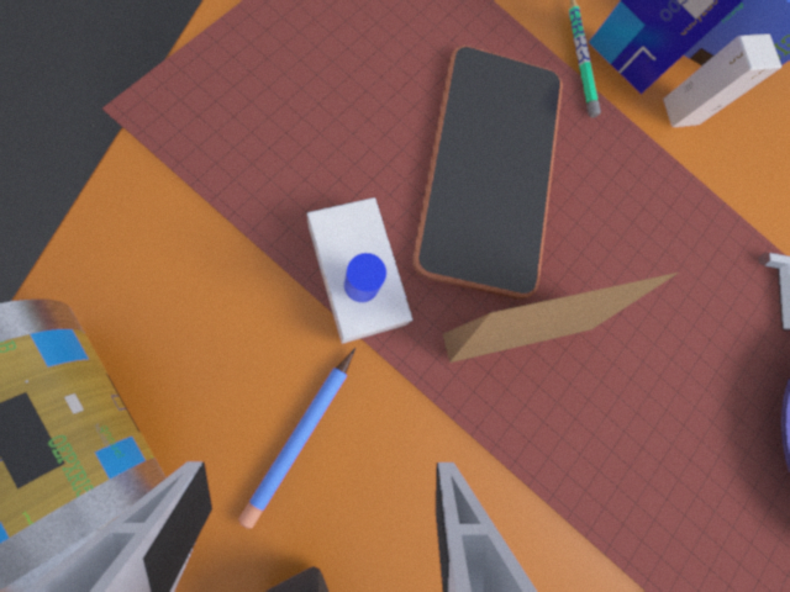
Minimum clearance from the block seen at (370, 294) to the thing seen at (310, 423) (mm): 4
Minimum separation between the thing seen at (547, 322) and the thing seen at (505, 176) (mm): 10
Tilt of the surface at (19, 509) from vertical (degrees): 85
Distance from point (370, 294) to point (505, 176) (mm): 122
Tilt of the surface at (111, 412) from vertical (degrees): 13
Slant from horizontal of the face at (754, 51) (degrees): 0
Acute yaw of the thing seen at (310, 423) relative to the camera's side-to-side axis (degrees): 59
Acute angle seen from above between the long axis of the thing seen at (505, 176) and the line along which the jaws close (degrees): 79
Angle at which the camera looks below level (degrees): 76
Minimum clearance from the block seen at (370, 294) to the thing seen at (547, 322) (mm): 22
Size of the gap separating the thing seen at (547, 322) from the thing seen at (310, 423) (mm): 50
